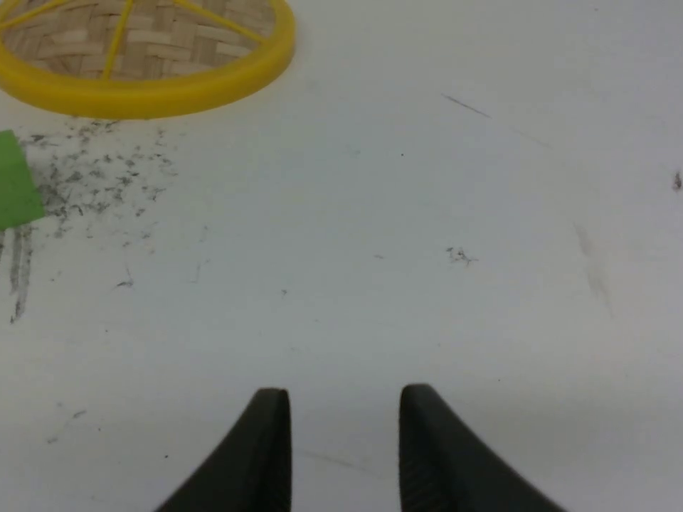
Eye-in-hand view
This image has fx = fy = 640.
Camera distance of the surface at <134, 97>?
15.8 inches
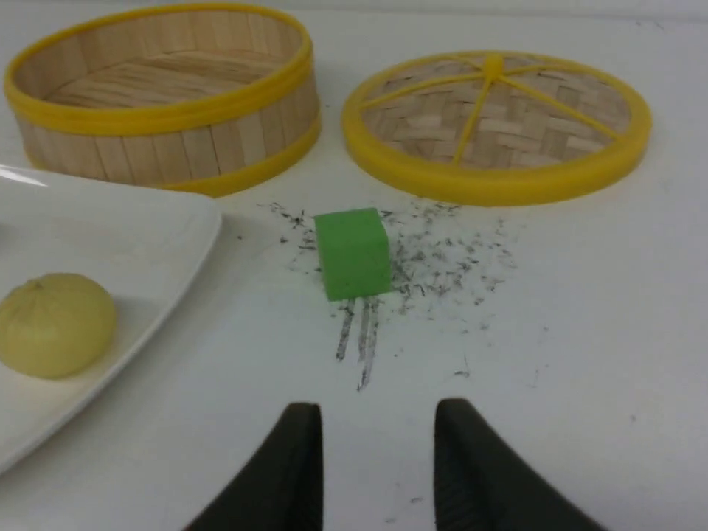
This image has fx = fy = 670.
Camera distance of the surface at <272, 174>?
18.8 inches
